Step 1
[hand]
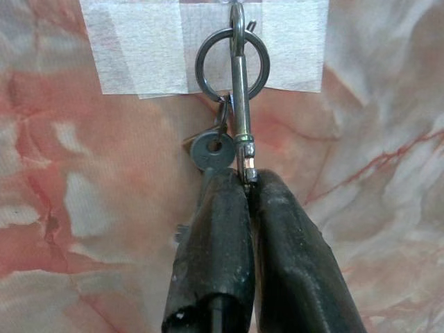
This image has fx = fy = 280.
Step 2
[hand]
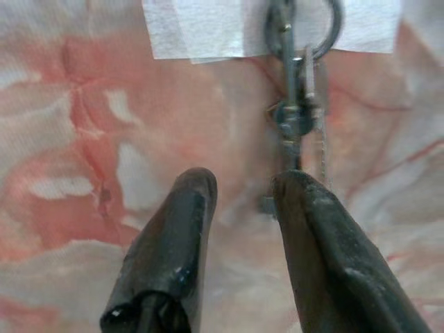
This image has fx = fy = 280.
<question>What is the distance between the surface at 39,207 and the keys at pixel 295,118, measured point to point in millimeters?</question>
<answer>120 millimeters</answer>
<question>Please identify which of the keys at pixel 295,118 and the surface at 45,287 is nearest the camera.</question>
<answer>the keys at pixel 295,118</answer>
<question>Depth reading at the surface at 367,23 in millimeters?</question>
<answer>114 millimeters</answer>
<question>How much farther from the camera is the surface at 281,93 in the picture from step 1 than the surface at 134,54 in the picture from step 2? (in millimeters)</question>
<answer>35 millimeters</answer>
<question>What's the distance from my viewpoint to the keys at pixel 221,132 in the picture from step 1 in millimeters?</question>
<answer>120 millimeters</answer>
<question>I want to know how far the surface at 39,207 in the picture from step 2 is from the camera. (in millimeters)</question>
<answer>124 millimeters</answer>
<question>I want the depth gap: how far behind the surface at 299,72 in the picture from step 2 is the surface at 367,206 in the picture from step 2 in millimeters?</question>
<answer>61 millimeters</answer>
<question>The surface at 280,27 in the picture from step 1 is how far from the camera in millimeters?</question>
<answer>121 millimeters</answer>
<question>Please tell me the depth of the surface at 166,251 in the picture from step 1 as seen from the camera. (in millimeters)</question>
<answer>160 millimeters</answer>
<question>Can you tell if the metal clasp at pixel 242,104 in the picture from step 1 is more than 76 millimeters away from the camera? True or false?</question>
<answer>true</answer>
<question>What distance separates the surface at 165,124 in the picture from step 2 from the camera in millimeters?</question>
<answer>119 millimeters</answer>
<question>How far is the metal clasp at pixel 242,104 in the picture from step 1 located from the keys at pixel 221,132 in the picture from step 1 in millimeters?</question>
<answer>20 millimeters</answer>
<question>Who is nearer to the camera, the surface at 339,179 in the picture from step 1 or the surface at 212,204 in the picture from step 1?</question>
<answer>the surface at 212,204 in the picture from step 1</answer>
